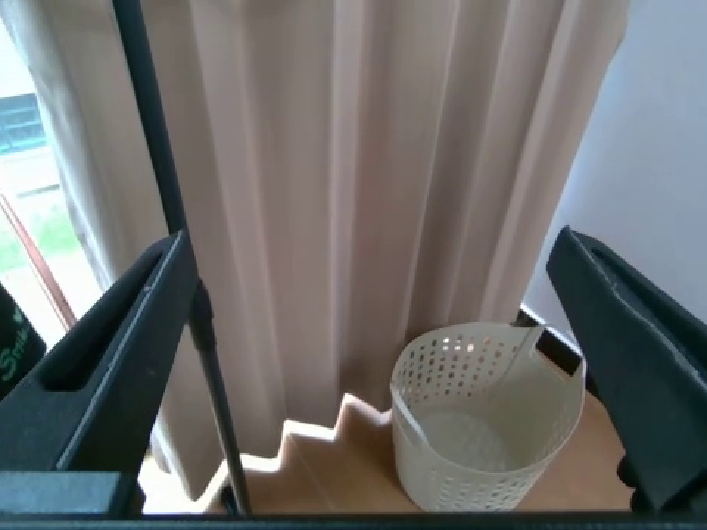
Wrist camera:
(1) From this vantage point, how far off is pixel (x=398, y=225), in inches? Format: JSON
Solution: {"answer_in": 39.7}
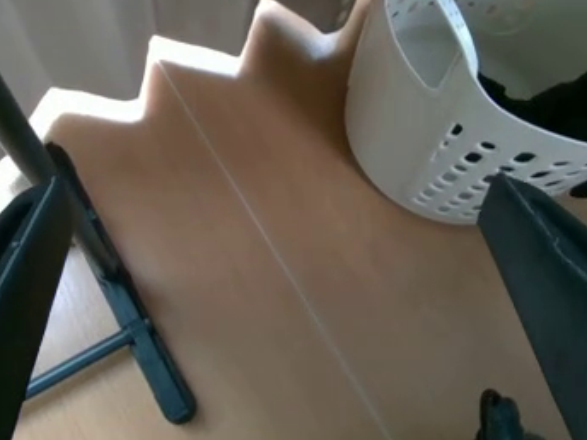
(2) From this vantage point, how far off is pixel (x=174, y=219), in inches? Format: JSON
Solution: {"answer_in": 30.4}
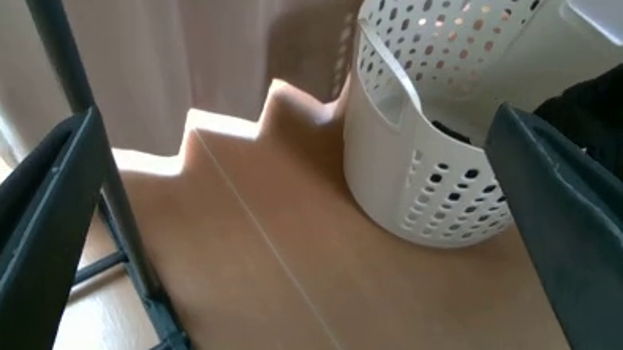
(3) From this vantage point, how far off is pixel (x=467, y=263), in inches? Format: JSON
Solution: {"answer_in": 36.0}
